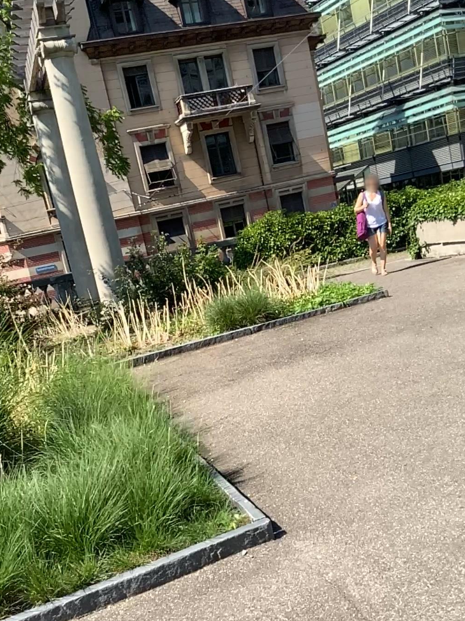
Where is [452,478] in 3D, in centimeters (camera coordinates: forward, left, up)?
(342, -104, -80)

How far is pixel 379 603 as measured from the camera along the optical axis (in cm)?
252

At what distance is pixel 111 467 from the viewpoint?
3436mm

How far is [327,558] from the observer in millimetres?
2953

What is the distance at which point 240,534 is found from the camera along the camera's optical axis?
10.7ft

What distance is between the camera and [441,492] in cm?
330

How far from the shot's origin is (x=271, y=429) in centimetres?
468

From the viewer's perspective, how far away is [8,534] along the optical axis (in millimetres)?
3209

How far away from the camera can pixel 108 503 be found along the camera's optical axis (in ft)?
11.0

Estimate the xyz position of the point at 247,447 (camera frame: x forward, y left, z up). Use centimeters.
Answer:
(443, -9, -83)

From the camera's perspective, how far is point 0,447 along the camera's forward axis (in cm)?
435
